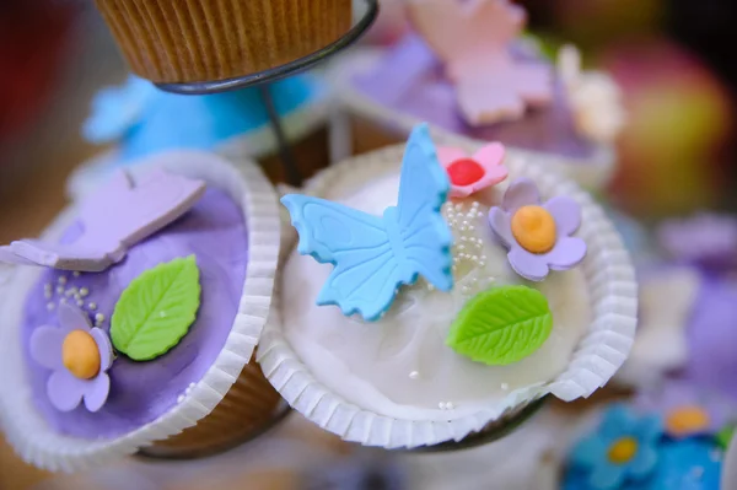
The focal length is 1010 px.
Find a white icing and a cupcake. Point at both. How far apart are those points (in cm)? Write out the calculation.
White icing: at (423, 327), depth: about 18.5 cm
Cupcake: at (444, 295), depth: about 18.6 cm
Gap in the image plane: about 0.7 cm
Depth gap = 18.6 - 18.5 = 0.1 cm
Distance = sqrt(gap in the image plane^2 + depth gap^2) = sqrt(0.7^2 + 0.1^2) = 0.7 cm
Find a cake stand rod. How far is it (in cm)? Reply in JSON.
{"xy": [281, 139], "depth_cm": 23.1}
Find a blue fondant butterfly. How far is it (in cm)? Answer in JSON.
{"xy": [380, 237], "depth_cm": 18.2}
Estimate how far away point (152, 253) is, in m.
0.195
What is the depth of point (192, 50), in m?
0.190
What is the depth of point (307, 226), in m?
0.179
